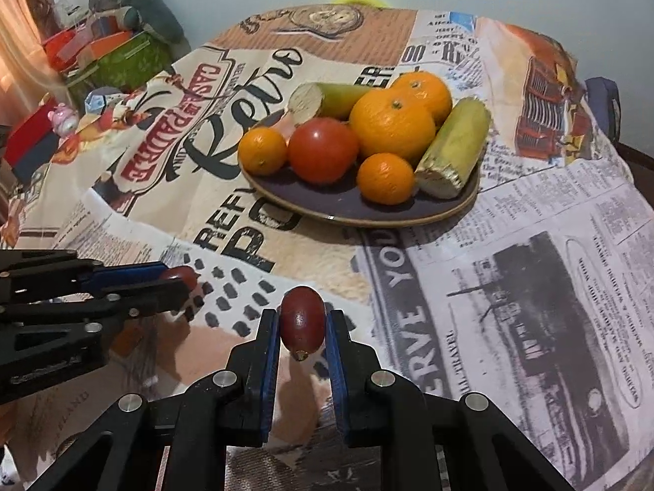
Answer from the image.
Input: Panning which way, left or right, would be a mistake if you want the printed newspaper-style cloth at 544,301 centred in the shot?
(A) left
(B) right
Output: (A)
Input: Tapping the printed newspaper-style cloth at 544,301 on its right edge sends it which way, toward the centre or away from the centre of the image?
(A) away from the centre
(B) toward the centre
Output: (B)
